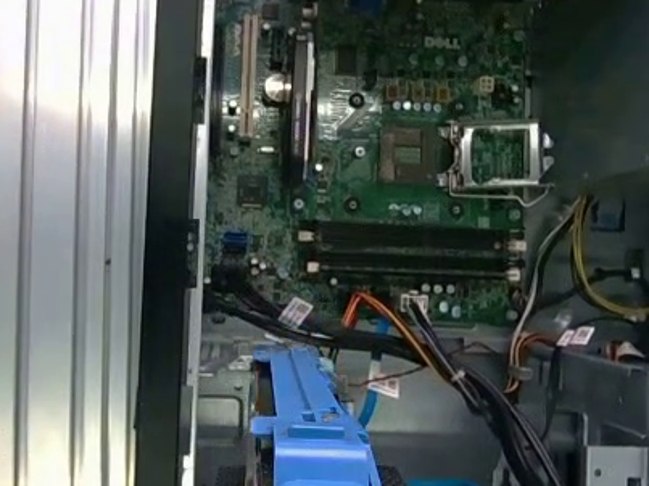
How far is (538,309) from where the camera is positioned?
47.5cm

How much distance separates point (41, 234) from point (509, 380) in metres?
0.344

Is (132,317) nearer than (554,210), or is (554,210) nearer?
(132,317)

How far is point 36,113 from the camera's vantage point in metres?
0.444

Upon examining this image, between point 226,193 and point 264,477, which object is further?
point 226,193

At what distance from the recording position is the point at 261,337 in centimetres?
40.5

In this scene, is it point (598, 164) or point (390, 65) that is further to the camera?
point (390, 65)

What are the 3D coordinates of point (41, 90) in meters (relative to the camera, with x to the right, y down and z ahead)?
(-0.205, -0.110, 0.445)

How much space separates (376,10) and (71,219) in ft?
0.868

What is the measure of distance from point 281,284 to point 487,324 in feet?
0.495

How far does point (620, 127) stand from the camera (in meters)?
0.379

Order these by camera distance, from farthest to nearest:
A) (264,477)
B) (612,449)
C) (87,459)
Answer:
(87,459)
(612,449)
(264,477)

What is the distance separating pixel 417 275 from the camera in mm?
451

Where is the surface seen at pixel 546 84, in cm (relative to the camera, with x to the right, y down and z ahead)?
(15.6, -11.2, 47.0)

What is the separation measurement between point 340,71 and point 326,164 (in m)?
0.068

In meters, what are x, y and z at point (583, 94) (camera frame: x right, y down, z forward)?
(0.163, -0.094, 0.420)

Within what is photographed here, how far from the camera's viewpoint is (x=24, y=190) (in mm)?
441

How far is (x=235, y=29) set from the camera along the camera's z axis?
0.447m

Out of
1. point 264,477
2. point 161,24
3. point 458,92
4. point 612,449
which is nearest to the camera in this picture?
point 264,477

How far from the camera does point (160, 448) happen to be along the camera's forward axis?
0.909 feet

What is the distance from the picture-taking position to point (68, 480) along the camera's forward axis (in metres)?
0.433

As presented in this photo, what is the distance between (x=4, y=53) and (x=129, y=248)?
168 mm

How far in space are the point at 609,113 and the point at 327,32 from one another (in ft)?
0.632
